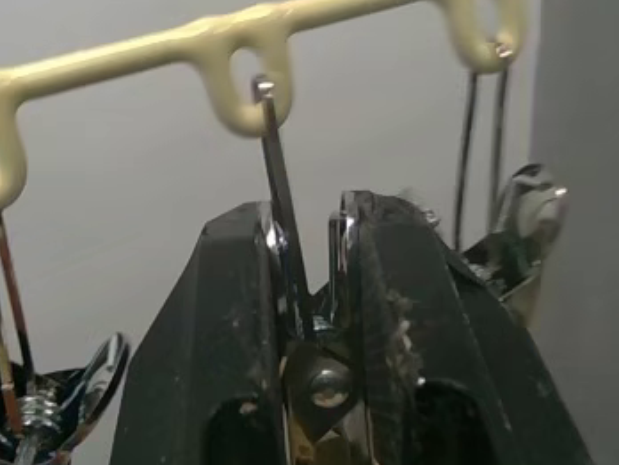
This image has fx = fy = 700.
The distance between the camera and the spot at pixel <317, 462> comes out to 9.0 cm.
The metal clip seen at <299, 380> is at a depth of 9.0 cm.
Seen from the camera, the spot at pixel <498, 330> lies at a depth of 7.5 cm.
The scene depth at the spot at pixel <381, 200> is 9.7 cm.
The estimated depth of the spot at pixel <146, 54> from the camera is 11.0 cm.
